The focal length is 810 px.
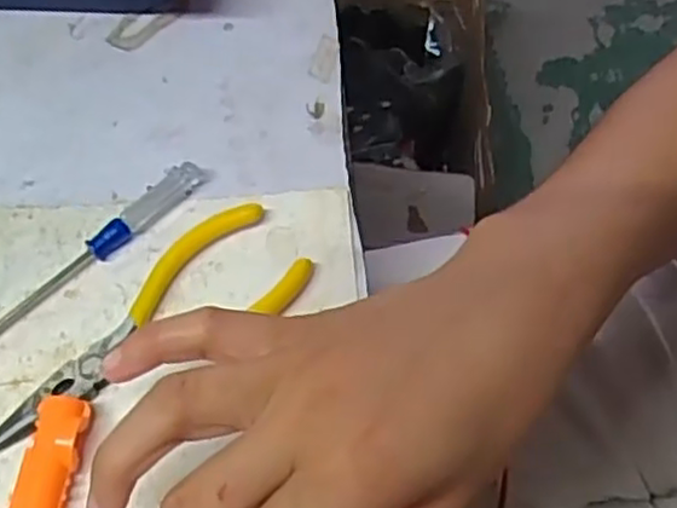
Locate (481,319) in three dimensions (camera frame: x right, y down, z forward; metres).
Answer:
(0.041, 0.019, 0.233)

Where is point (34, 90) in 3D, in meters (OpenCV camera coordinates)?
(-0.136, -0.074, 0.360)

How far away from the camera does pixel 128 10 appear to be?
383 millimetres

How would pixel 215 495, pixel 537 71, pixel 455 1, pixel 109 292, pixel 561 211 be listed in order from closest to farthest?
pixel 215 495 → pixel 561 211 → pixel 109 292 → pixel 455 1 → pixel 537 71

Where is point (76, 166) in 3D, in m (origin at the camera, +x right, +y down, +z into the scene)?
(-0.111, -0.037, 0.342)

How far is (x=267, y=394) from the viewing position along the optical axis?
23.2 cm

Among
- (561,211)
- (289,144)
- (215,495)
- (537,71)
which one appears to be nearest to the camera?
(215,495)

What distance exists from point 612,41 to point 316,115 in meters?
1.042

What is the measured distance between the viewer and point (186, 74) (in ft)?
1.209

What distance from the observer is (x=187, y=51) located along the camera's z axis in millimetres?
376

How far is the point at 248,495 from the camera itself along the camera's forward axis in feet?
0.726

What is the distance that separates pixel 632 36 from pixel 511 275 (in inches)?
45.57

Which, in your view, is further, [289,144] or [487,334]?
[289,144]

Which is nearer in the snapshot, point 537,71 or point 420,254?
point 420,254

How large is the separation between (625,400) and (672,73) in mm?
160

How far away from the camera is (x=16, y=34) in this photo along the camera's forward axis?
0.377m

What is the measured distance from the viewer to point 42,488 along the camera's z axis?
0.271 metres

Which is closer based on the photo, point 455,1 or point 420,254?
point 420,254

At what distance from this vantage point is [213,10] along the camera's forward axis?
1.274 feet

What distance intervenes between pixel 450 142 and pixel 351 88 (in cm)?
20.9

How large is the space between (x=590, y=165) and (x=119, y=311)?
0.184 metres

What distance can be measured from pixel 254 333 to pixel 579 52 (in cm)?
111.4

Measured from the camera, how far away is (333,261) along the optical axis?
1.062ft
